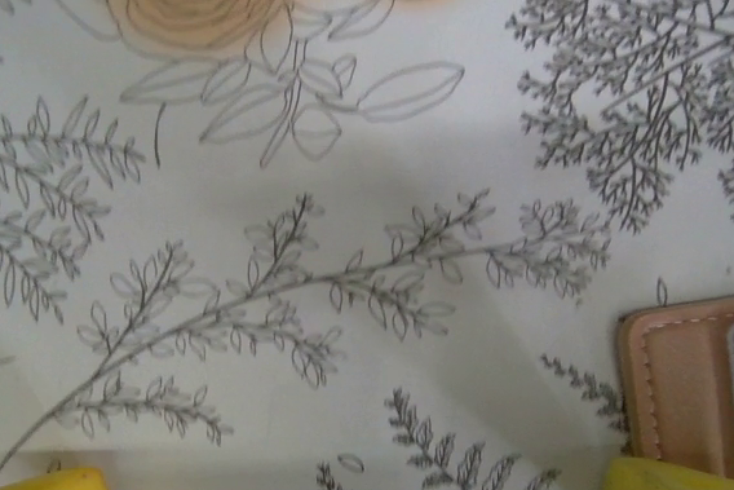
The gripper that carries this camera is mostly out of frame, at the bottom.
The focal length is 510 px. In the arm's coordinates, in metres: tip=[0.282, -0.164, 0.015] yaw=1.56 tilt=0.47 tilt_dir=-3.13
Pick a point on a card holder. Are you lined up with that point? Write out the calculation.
Card holder: pixel (684, 394)
Going straight down, the gripper lands at: (355, 484)
Offset right in the image ≈ 0.062 m
Offset up in the image ≈ 0.017 m
Image right, in the arm's axes = (cos(yaw), sin(yaw)) = (cos(1.56), sin(1.56)) = (0.011, 1.000)
Image up, in the arm's axes = (-sin(yaw), cos(yaw)) = (-1.000, 0.011)
Move = offset right × image right + offset up × image up = 0.062 × (0.011, 1.000) + 0.017 × (-1.000, 0.011) = (-0.016, 0.062) m
New position = tip + move = (0.282, -0.164) + (-0.016, 0.062) = (0.266, -0.102) m
Distance to move = √((-0.016)² + 0.062²) = 0.064 m
Lined up (within 0.02 m)? 0.064 ≥ 0.02, so no
